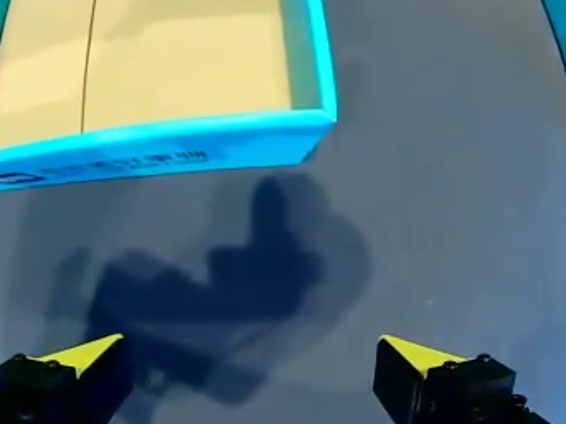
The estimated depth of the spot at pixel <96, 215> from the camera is 12.2 inches.
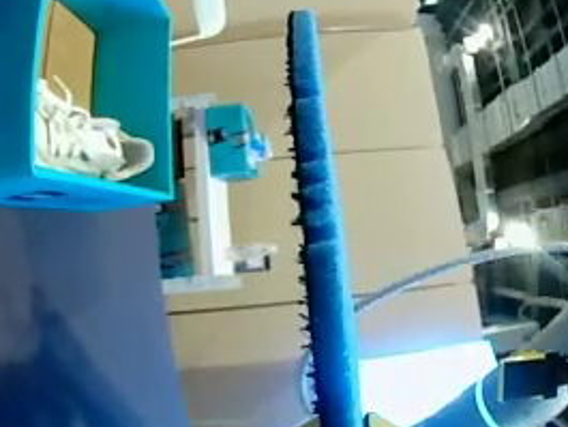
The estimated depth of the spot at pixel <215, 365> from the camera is 84.8 inches.
